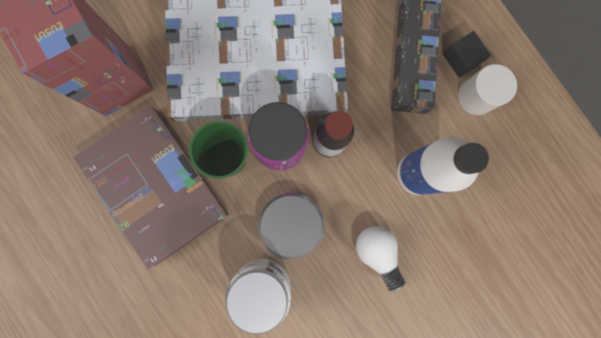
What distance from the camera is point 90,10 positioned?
472mm

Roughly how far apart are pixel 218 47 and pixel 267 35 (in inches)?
2.63

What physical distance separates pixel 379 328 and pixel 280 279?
0.18m

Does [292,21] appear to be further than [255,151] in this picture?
Yes

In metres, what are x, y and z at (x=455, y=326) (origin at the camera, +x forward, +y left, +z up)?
(0.582, -0.207, -0.210)

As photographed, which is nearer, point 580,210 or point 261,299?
point 261,299

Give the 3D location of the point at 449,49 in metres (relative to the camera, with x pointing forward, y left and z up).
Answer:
(0.592, -0.202, 0.162)

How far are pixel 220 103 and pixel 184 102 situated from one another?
4.6cm

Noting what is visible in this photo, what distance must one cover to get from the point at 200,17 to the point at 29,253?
0.39 meters

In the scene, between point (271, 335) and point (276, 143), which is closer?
point (276, 143)

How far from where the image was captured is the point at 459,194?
59.9cm

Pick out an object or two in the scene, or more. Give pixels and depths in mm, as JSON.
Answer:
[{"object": "cylinder", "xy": [487, 89], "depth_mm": 553}, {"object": "can", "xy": [291, 226], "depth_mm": 554}, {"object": "block", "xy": [466, 53], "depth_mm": 582}, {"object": "bottle", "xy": [333, 133], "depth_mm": 477}]

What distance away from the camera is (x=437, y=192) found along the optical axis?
0.51 m

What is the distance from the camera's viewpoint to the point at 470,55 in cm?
58.2

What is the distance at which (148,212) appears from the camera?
55.7 centimetres

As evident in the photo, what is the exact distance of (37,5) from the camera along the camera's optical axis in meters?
0.41

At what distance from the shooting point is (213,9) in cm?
58.5

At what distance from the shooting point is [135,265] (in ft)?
1.90
